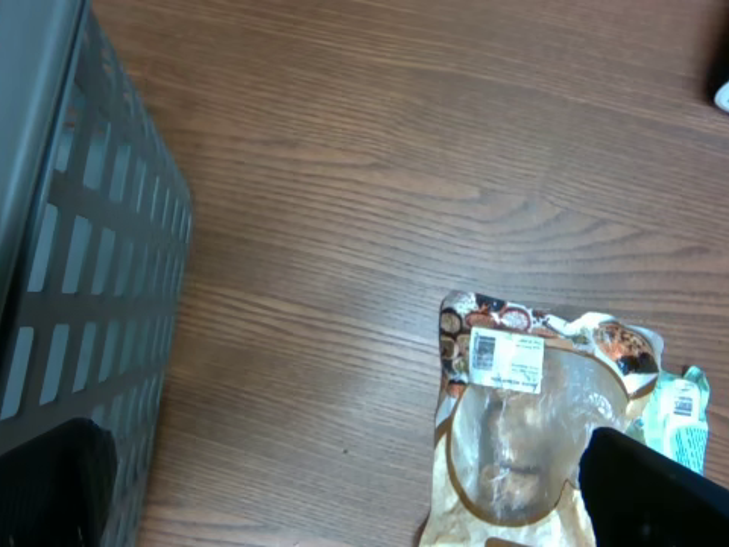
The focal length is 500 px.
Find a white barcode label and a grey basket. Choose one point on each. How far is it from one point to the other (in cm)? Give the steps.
White barcode label: pixel (504, 351), depth ≈ 34.0 cm
Grey basket: pixel (23, 195), depth ≈ 10.4 cm
Offset across the image ≈ 19.2 cm
Depth offset = 34.0 − 10.4 = 23.6 cm
Straight-line distance = √(offset across the image² + depth offset²) = √(19.2² + 23.6²) = 30.4 cm
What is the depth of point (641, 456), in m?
0.08
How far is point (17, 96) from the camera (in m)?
0.10
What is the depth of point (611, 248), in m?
0.38
